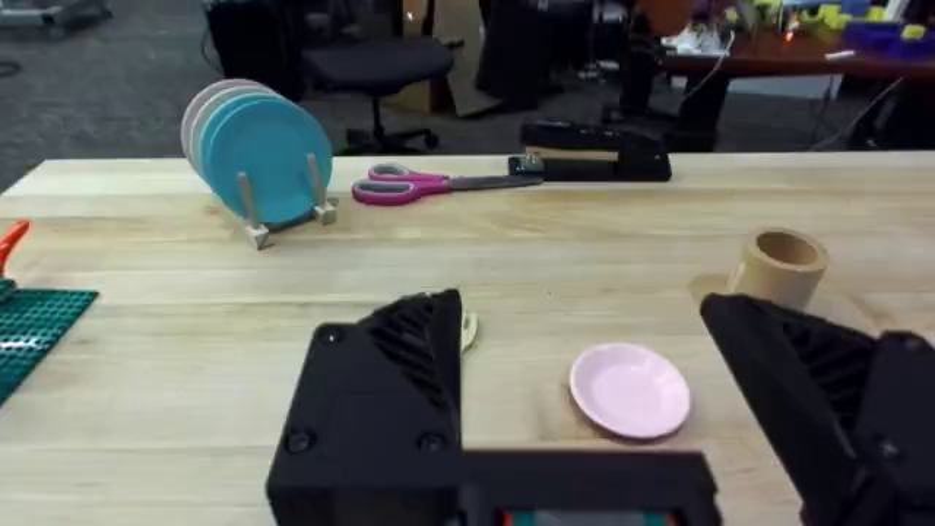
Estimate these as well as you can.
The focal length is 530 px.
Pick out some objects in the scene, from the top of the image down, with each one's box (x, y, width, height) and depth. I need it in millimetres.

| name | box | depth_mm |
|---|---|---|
| purple plastic bin | [842, 22, 93, 36] | 1309 |
| brown wooden desk | [663, 31, 272, 119] | 1321 |
| black office chair | [302, 37, 151, 118] | 1905 |
| blue plate | [191, 92, 89, 92] | 469 |
| blue plate | [202, 98, 130, 126] | 486 |
| black stapler | [508, 120, 164, 63] | 587 |
| brown wooden desk | [0, 152, 935, 374] | 362 |
| pink scissors | [352, 164, 191, 42] | 575 |
| brown tape roll | [728, 228, 100, 83] | 389 |
| green perforated basket | [0, 279, 98, 127] | 418 |
| pink plate | [570, 343, 120, 97] | 365 |

